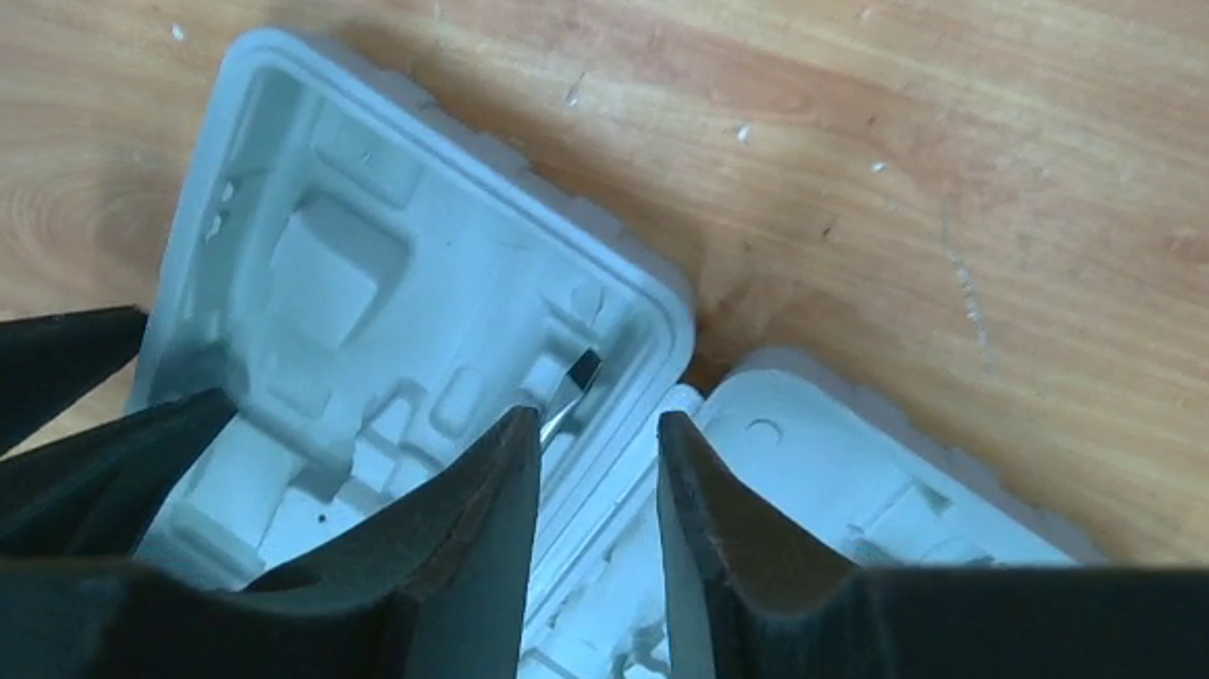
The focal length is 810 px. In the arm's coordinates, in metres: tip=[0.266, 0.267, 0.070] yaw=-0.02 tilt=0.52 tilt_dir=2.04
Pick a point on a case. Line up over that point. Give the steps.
Case: at (377, 277)
Going straight down, the gripper lands at: (646, 348)
Offset right in the image ≈ -0.070 m
Offset up in the image ≈ 0.008 m
Image right, in the arm's axes = (cos(yaw), sin(yaw)) = (cos(-0.02), sin(-0.02)) = (1.000, -0.020)
Image up, in the arm's axes = (-sin(yaw), cos(yaw)) = (0.020, 1.000)
Move = offset right · image right + offset up · image up = -0.070 · (1.000, -0.020) + 0.008 · (0.020, 1.000) = (-0.070, 0.009) m
Goal = tip + move = (0.266, 0.267) + (-0.070, 0.009) = (0.196, 0.276) m
Distance to move = √((-0.070)² + 0.009²) = 0.071 m
Already lined up (within 0.02 m)? 0.071 ≥ 0.02, so no
